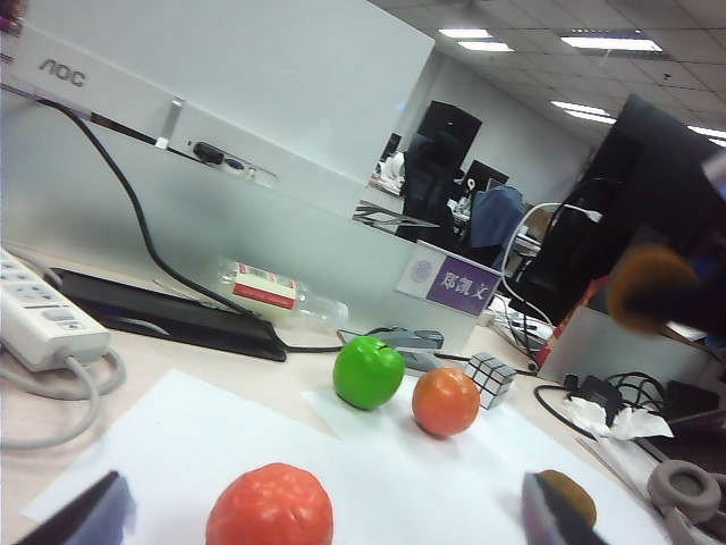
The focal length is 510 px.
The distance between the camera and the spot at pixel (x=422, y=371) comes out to 769 millimeters.
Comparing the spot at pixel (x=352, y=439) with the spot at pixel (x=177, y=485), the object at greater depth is the spot at pixel (x=352, y=439).
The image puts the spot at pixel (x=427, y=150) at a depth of 2495 millimeters.
